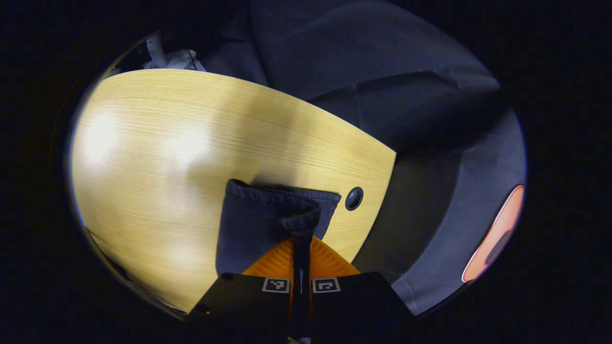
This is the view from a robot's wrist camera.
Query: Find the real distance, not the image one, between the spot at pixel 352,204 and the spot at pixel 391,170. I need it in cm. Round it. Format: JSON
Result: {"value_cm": 16}
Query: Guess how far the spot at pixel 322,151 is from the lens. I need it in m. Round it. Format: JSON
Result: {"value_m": 0.23}
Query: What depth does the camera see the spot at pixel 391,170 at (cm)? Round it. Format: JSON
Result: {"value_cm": 35}
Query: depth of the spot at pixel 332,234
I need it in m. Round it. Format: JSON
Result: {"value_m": 0.30}
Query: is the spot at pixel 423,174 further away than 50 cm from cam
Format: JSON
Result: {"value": false}
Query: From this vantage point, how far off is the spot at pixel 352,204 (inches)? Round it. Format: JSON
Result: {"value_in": 12}
